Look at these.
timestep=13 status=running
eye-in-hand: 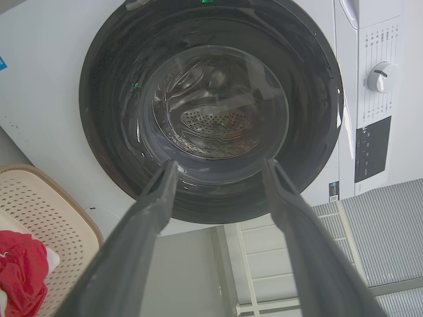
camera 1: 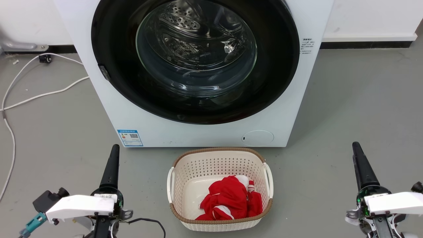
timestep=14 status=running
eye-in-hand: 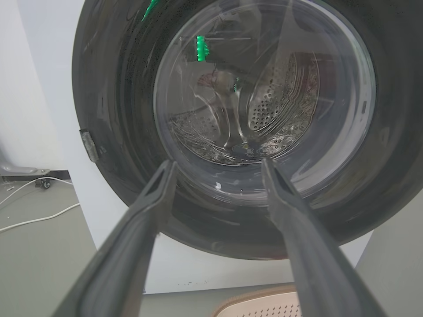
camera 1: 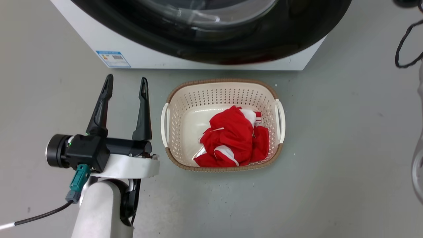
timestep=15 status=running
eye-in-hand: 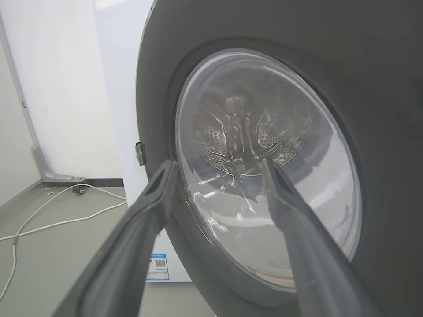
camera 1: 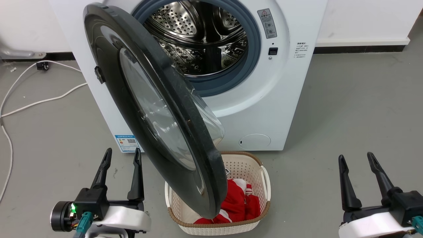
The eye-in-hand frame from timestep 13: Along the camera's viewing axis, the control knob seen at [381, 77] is fifteen inches out.
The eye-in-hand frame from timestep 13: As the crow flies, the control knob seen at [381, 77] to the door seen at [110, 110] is twenty inches.
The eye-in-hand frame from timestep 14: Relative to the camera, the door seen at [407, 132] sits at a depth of twelve inches.
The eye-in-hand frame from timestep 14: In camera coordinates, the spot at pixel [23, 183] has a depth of forty-one inches.
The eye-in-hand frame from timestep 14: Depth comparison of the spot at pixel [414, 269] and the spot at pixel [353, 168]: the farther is the spot at pixel [414, 269].
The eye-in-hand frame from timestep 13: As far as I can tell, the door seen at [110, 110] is seventeen inches from the camera.
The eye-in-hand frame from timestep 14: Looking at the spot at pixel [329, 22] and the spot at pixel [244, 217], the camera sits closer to the spot at pixel [329, 22].
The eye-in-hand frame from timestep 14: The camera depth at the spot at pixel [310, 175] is fifteen inches.
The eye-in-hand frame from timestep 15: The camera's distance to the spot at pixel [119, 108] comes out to seventeen inches.
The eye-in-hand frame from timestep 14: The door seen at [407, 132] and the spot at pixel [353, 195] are five inches apart.
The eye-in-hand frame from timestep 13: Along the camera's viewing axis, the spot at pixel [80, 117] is seventeen inches out.
